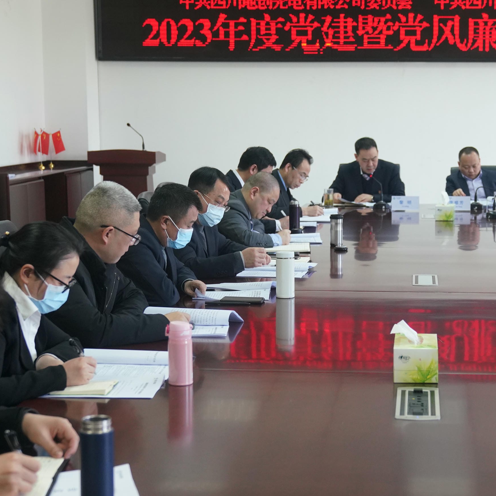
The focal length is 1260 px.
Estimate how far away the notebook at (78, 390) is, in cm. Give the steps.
Edges: (47, 394), (113, 387)
Real span across the view ≈ 18.0 cm
Apparent span = √((113 − 47)² + (394 − 387)²) = 66 px
Depth = focal length × real span / apparent span = 1260 × 18.0 / 66 = 343.6 cm
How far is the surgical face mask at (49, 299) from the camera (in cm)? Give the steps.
Edges: (29, 299), (69, 289)
Real span across the view ≈ 11.7 cm
Apparent span = √((69 − 29)² + (299 − 289)²) = 41 px
Depth = focal length × real span / apparent span = 1260 × 11.7 / 41 = 359.6 cm
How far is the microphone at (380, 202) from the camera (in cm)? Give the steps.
Edges: (380, 182), (376, 212)
Real span across the view ≈ 22.9 cm
Apparent span = √((380 − 376)² + (212 − 182)²) = 30 px
Depth = focal length × real span / apparent span = 1260 × 22.9 / 30 = 961.8 cm
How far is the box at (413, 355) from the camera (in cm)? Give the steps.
Edges: (418, 334), (418, 383)
Real span across the view ≈ 13.5 cm
Apparent span = 383 − 334 = 49 px
Depth = focal length × real span / apparent span = 1260 × 13.5 / 49 = 347.1 cm
